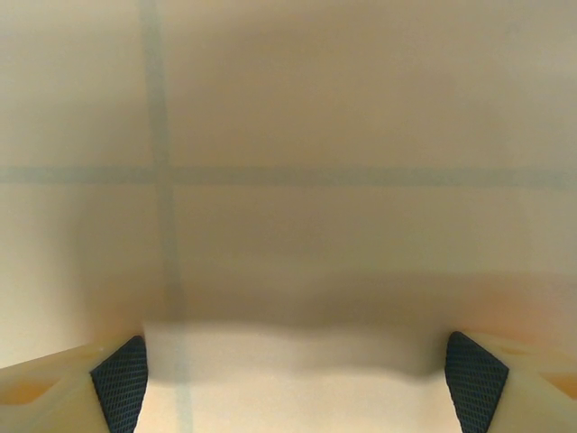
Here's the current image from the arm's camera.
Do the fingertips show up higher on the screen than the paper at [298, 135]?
No.
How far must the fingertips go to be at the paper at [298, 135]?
The gap from the gripper tips to the paper at [298, 135] is around 5.5 centimetres.
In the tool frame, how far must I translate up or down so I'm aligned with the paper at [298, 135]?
The up/down offset of the paper at [298, 135] from the tool axis, in the end effector's frame, is 5.4 centimetres up.
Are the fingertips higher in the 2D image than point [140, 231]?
No.
